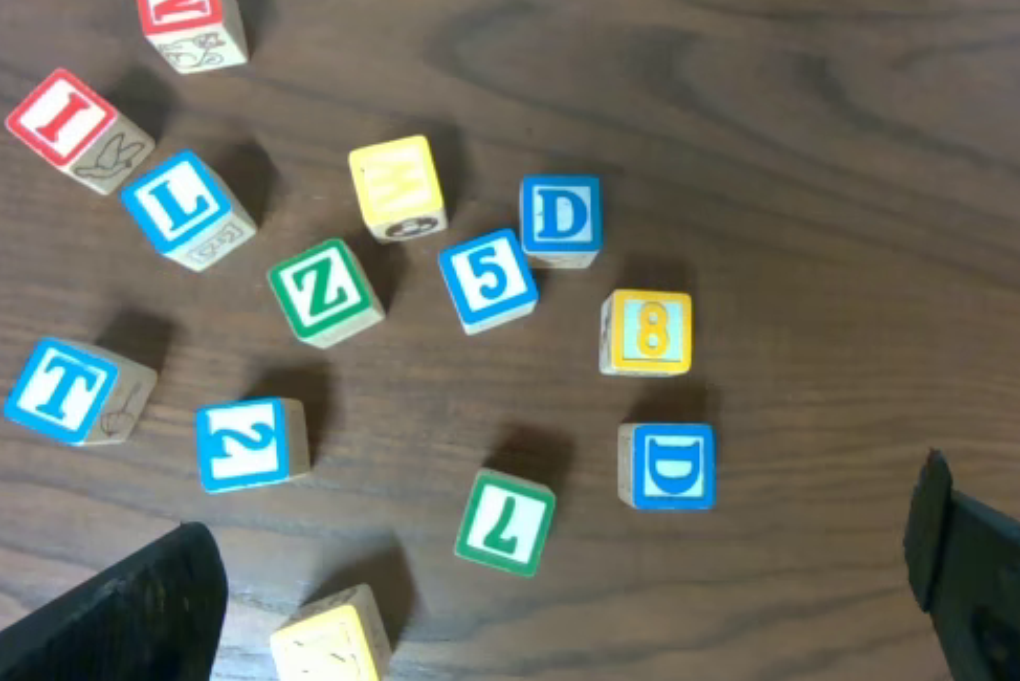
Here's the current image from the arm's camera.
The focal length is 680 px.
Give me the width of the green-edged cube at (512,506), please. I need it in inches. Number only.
1.2
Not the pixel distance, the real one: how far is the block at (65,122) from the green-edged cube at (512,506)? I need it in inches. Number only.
8.5
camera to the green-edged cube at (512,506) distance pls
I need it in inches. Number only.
9.6
